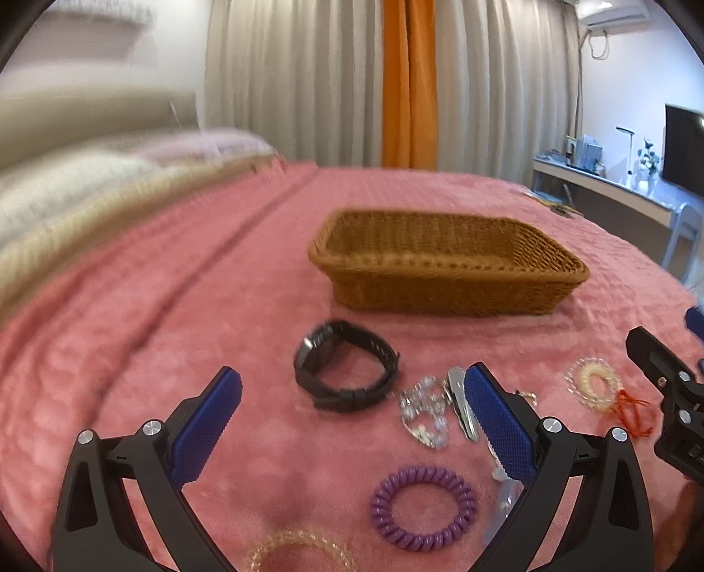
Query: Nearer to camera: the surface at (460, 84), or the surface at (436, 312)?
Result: The surface at (436, 312)
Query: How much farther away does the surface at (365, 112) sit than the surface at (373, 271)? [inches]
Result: 58.0 inches
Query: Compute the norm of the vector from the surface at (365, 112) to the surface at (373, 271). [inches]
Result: 75.3 inches
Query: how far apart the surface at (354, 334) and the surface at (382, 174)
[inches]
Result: 43.4 inches
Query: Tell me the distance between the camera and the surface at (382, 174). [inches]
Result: 45.7 inches
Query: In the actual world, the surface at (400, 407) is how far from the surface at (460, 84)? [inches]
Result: 87.1 inches
